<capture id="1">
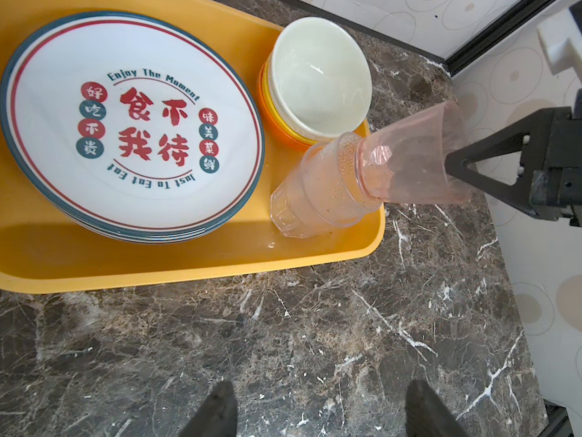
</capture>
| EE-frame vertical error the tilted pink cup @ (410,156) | Up 2.2 cm |
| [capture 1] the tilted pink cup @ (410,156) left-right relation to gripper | Right |
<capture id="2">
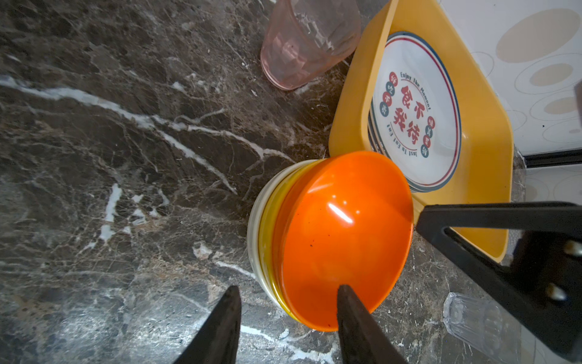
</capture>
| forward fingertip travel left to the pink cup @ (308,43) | 11.9 cm |
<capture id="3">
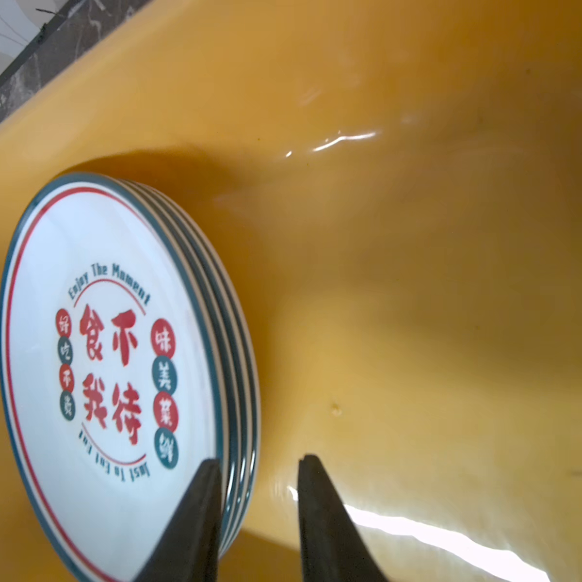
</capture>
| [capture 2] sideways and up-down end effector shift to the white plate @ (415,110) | Right 19.0 cm and up 4.2 cm |
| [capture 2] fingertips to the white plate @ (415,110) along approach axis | 24.5 cm |
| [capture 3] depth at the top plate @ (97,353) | 18.7 cm |
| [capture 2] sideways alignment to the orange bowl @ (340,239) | Right 4.7 cm |
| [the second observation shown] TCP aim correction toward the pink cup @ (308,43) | Right 1.8 cm and up 10.6 cm |
